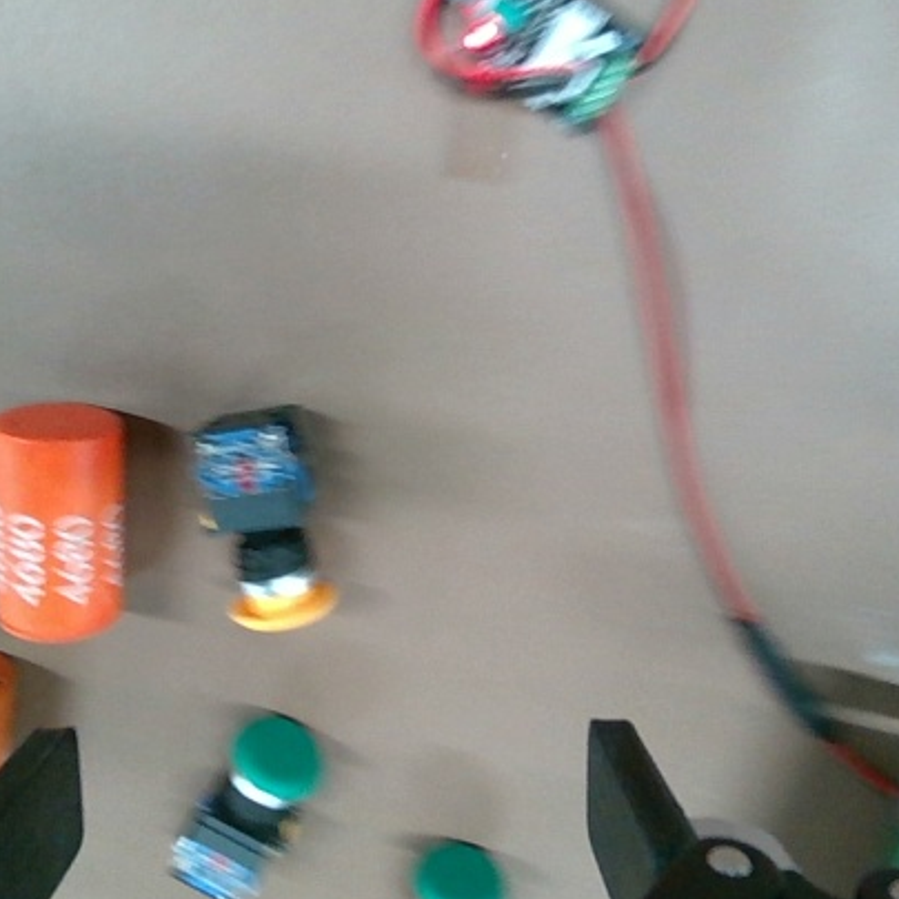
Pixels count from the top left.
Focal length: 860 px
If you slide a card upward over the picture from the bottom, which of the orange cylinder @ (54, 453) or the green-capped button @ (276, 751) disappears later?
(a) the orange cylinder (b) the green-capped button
a
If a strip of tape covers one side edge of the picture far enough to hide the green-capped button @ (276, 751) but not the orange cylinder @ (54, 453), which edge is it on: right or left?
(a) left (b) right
b
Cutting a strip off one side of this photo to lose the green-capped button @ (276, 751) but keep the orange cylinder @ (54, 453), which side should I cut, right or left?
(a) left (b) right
b
